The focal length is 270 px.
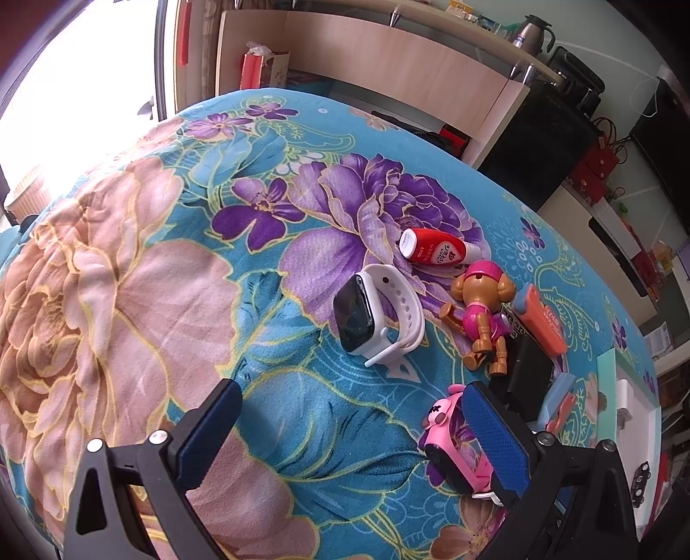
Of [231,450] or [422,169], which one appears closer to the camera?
[231,450]

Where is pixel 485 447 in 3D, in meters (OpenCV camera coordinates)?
(0.053, 0.056, 0.082)

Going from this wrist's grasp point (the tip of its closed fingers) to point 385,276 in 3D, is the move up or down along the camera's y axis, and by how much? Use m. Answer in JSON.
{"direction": "up", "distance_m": 0.052}

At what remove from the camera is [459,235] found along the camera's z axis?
228mm

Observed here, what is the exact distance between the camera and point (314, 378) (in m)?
0.134

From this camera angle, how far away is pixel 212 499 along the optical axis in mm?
88

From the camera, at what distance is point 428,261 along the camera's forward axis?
19.3 cm

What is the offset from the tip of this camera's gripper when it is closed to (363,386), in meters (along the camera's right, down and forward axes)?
(0.007, 0.010, 0.007)

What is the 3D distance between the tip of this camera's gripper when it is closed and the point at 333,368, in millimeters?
12

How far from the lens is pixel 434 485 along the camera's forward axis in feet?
0.388

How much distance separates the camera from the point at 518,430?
2.72 inches

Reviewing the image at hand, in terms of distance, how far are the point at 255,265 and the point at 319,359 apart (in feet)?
0.229

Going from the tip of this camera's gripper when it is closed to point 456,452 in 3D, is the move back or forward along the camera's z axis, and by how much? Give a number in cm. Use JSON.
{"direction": "back", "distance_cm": 1.8}

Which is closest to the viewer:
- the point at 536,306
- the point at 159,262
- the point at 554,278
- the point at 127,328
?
the point at 127,328

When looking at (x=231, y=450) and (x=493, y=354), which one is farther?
(x=493, y=354)

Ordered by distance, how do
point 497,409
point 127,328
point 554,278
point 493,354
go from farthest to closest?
point 554,278 → point 493,354 → point 127,328 → point 497,409

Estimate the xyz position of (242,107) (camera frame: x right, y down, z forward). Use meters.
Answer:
(-0.140, -0.254, 0.252)

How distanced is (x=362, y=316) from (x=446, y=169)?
0.262 meters

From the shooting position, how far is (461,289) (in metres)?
0.180

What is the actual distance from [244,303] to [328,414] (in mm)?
76

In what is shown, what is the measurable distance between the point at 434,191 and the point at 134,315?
28.2cm

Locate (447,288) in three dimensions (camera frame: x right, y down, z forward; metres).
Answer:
(0.075, -0.011, 0.194)

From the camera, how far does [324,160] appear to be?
22.7 cm

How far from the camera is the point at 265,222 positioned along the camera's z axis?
0.173 meters

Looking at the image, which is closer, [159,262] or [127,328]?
[127,328]

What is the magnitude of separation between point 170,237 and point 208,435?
134mm

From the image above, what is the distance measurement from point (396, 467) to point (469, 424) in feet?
0.161
